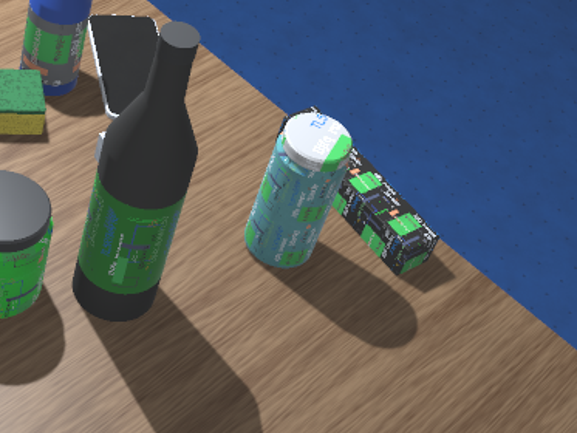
(1) Point [390, 175] is how far from the camera?
1) 25.6 feet
2) 45.9 feet
3) 14.3 feet
4) 8.0 feet
Solution: 4) 8.0 feet
(2) Camera-to-jar at [297, 189] range?
1) 3.7 feet
2) 2.1 feet
Solution: 1) 3.7 feet
(3) Which sits further from the lens, point [143, 48] or point [441, 410]?
1) point [441, 410]
2) point [143, 48]
Solution: 2) point [143, 48]
